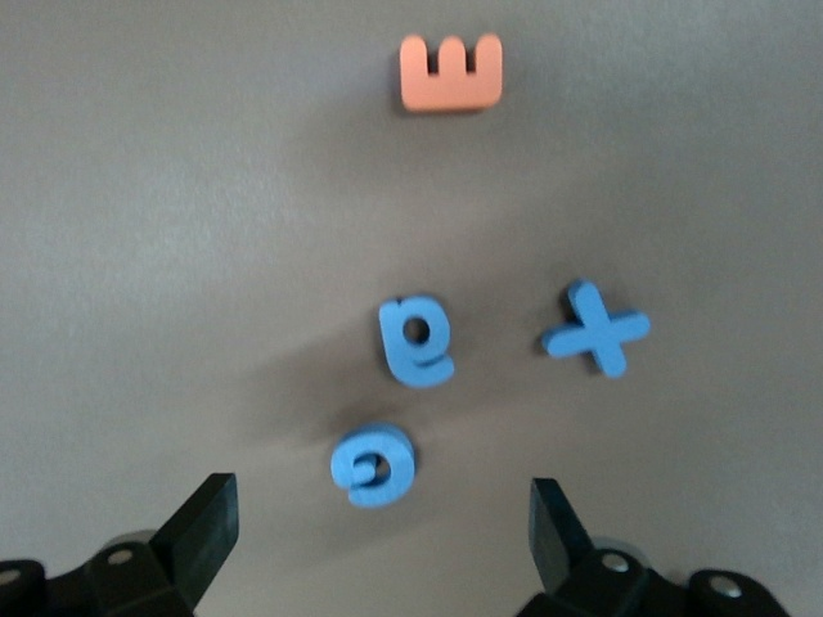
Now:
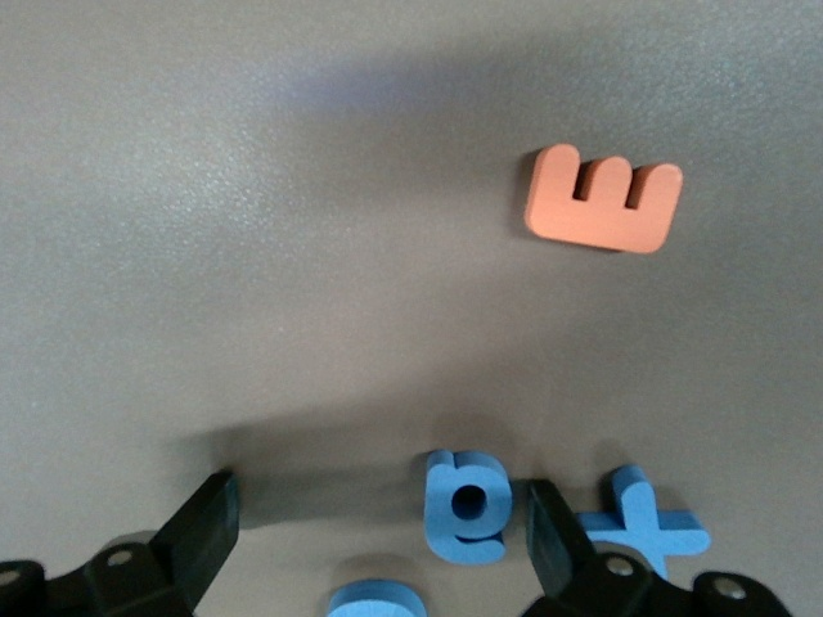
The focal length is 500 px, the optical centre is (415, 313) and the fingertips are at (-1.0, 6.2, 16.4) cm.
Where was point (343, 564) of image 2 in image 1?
[334, 417]
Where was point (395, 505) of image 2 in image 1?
[363, 354]
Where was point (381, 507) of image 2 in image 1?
[352, 359]
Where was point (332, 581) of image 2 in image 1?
[329, 434]
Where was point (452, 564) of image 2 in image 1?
[416, 389]
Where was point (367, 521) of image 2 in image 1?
[344, 373]
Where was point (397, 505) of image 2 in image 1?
[365, 354]
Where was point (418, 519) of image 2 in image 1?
[383, 360]
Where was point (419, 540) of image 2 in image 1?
[388, 377]
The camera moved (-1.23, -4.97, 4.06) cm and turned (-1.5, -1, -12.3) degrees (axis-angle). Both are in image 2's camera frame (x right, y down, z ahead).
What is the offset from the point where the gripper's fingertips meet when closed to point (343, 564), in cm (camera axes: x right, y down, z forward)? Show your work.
Match in image 1: (334, 417)
Lens distortion: small
With the camera's turn undone = (334, 417) rotated by (1.5, 1, 12.3) degrees = (324, 385)
Parallax in y = 385 - 564 = -179 px
Pixels from centre = 385 - 313 = 72 px
Depth = (focal length * move down - pixels from centre * move ahead) / parallax = (500 * (-4.97) - 72 * 4.06) / (-179) = (-2485 - 292.32) / (-179) = -2777.32 / (-179) = 15.5 cm
Right of the camera = (x - centre x) * depth / focal length = (343 - 415) * 15.5 / 500 = -2.2 cm
Down from the camera = (y - centre y) * depth / focal length = (564 - 313) * 15.5 / 500 = 7.8 cm
From the fingertips = (right, down, depth) - fingertips = (-2.2, 7.8, 15.5) - (-1.0, 6.2, 16.4) = (-1.2, 1.6, -0.9) cm
Between the fingers? maybe
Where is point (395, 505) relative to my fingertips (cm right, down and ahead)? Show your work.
Match in image 1: (363, 354)
Lens distortion: small
With the camera's turn undone = (363, 354) rotated by (1.5, 1, 12.3) degrees = (366, 330)
Parallax in y = 330 - 505 = -175 px
Pixels from centre = 330 - 313 = 17 px
Depth = (focal length * move down - pixels from centre * move ahead) / parallax = (500 * (-4.97) - 17 * 4.06) / (-175) = (-2485 - 69.02) / (-175) = -2554.02 / (-175) = 14.6 cm
Right of the camera = (x - centre x) * depth / focal length = (395 - 415) * 14.6 / 500 = -0.6 cm
Down from the camera = (y - centre y) * depth / focal length = (505 - 313) * 14.6 / 500 = 5.6 cm
From the fingertips = (right, down, depth) - fingertips = (-0.6, 5.6, 14.6) - (-1.0, 6.2, 16.4) = (0.4, -0.6, -1.8) cm
Between the fingers? yes
